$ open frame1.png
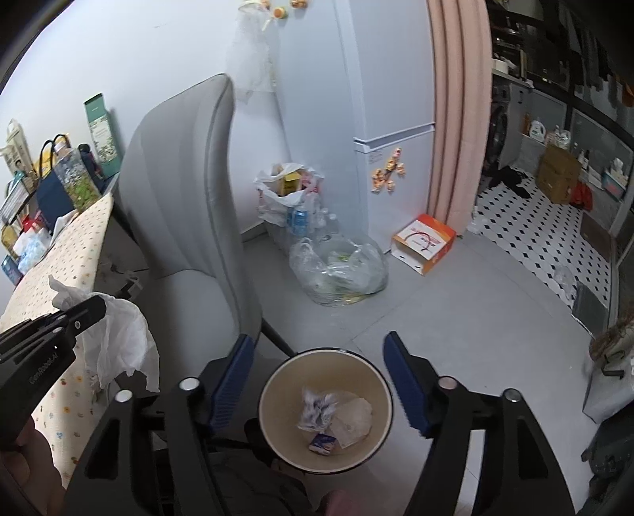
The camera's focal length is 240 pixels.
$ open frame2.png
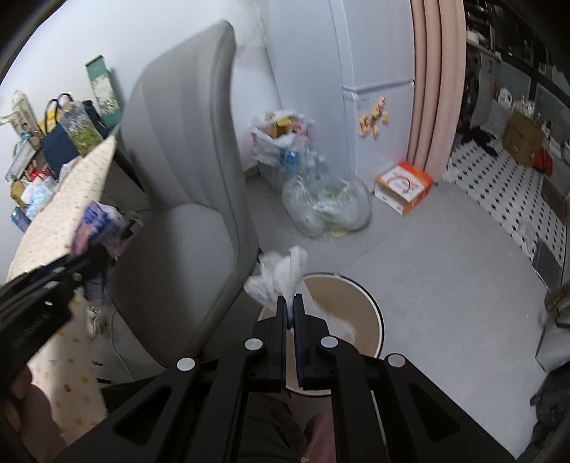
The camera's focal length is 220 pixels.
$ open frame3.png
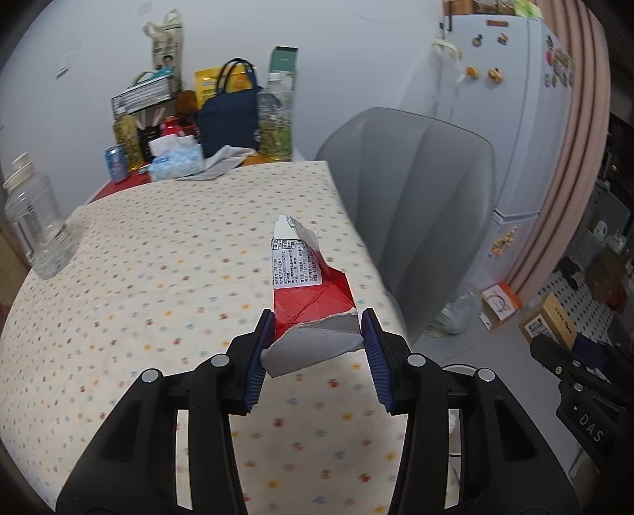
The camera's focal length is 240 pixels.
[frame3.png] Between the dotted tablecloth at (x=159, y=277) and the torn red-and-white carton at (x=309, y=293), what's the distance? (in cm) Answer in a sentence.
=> A straight line from the dotted tablecloth at (x=159, y=277) to the torn red-and-white carton at (x=309, y=293) would be 23.6 cm long.
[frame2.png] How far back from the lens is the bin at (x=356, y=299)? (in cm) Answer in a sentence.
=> The scene depth at the bin at (x=356, y=299) is 42.4 cm.
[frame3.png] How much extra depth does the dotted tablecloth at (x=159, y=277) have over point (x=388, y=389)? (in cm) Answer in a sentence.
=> The dotted tablecloth at (x=159, y=277) sits deeper in the scene than point (x=388, y=389), by 19.6 cm.
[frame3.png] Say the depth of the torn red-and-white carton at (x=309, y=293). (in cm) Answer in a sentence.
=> From the lens, the torn red-and-white carton at (x=309, y=293) is about 13.4 cm away.
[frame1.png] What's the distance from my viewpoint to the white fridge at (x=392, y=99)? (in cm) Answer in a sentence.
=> The depth of the white fridge at (x=392, y=99) is 62.9 cm.
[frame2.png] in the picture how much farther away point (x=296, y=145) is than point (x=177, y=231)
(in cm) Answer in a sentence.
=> Measured from the camera, point (x=296, y=145) sits behind point (x=177, y=231) by 33.1 cm.
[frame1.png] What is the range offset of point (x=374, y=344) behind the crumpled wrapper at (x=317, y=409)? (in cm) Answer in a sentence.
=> The range offset of point (x=374, y=344) beyond the crumpled wrapper at (x=317, y=409) is 30.3 cm.
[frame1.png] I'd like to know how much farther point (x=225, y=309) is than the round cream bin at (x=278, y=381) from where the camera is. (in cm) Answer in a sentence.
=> Along the depth axis, point (x=225, y=309) lies beyond the round cream bin at (x=278, y=381) by 7.9 cm.
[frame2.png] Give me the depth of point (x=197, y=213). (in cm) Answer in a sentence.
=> From where the picture was taken, point (x=197, y=213) is about 57.8 cm away.
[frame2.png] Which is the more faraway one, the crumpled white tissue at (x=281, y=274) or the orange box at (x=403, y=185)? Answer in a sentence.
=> Of the crumpled white tissue at (x=281, y=274) and the orange box at (x=403, y=185), the more remote from the camera is the orange box.
